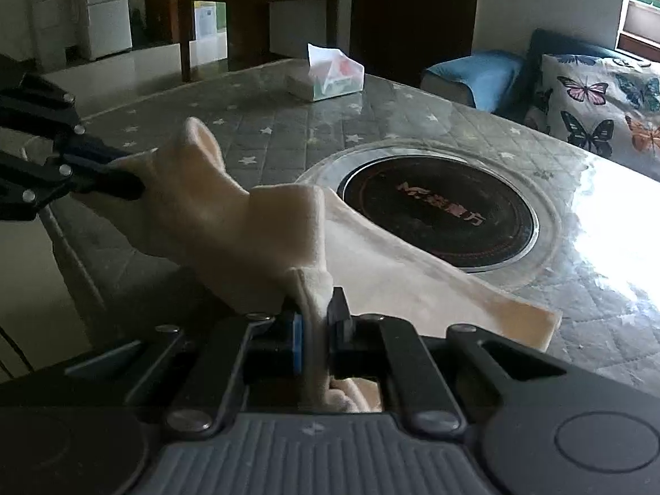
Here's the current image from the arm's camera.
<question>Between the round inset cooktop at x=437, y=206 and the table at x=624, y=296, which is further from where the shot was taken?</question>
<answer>The round inset cooktop.</answer>
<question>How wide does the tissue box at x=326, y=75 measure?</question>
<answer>13.3cm.</answer>
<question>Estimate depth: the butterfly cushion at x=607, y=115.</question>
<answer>130.0cm.</answer>
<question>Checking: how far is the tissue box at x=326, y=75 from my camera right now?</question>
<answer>73.4cm.</answer>
